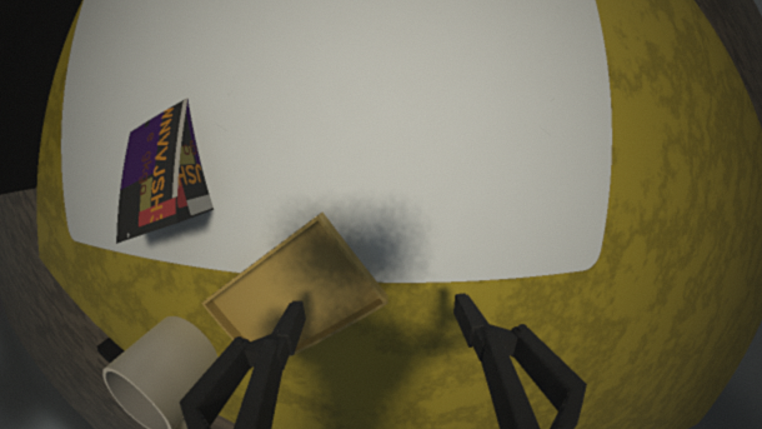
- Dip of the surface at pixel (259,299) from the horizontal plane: 0°
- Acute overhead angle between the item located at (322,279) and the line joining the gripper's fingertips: 33°
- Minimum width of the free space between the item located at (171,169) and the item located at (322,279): 5 cm
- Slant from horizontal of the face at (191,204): 90°
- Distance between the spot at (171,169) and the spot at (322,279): 12 cm
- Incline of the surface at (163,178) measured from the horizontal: 27°
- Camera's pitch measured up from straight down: 12°
